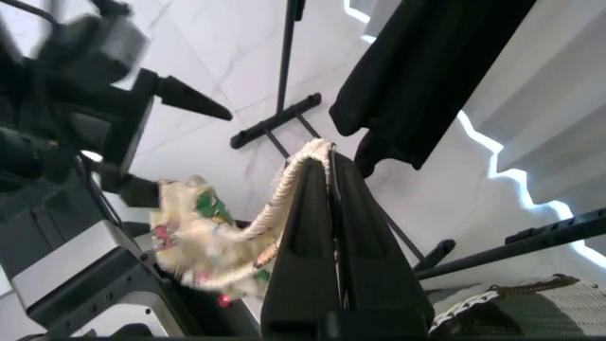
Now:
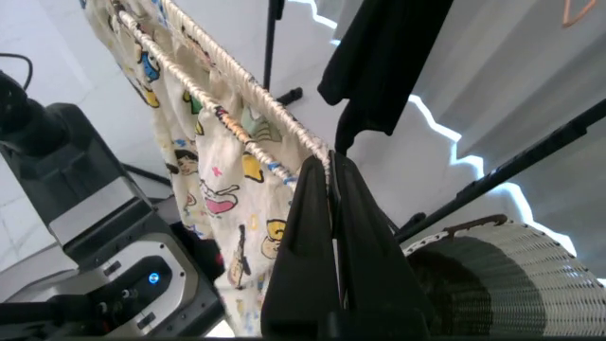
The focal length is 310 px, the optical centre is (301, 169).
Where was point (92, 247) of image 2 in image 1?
[63, 309]
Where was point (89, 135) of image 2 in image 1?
[68, 165]
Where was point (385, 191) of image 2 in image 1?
[410, 213]
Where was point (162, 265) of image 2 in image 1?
[147, 335]
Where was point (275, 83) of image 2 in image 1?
[292, 87]
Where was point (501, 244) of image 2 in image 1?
[554, 297]
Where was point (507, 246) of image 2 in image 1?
[563, 301]
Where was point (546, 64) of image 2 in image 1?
out of view
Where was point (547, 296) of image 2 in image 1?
out of view
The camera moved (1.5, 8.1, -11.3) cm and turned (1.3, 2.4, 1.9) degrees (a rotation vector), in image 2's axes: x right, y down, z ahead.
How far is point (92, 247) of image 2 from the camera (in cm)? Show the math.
In image 1: (63, 309)
Lens distortion: small
Without the rotation = (63, 309) rotated by (-1.3, -2.4, -1.9) degrees = (44, 331)
Shift in y = 331 - 247 = 84 px
Pixels from centre = 331 - 169 = 162 px
Depth = (focal length * move down - pixels from centre * move ahead) / shift = (310 * 8.1 - 162 * (-11.3)) / 84 = (2511 - (-1830.6)) / 84 = 4341.6 / 84 = 51.7 cm
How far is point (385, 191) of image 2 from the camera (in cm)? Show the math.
In image 1: (410, 213)
Lens distortion: small
Without the rotation = (410, 213) rotated by (-1.3, -2.4, -1.9) degrees = (397, 216)
Shift in y = 216 - 191 = 25 px
Pixels from centre = 216 - 169 = 47 px
Depth = (focal length * move down - pixels from centre * move ahead) / shift = (310 * 8.1 - 47 * (-11.3)) / 25 = (2511 - (-531.1)) / 25 = 3042.1 / 25 = 121.7 cm
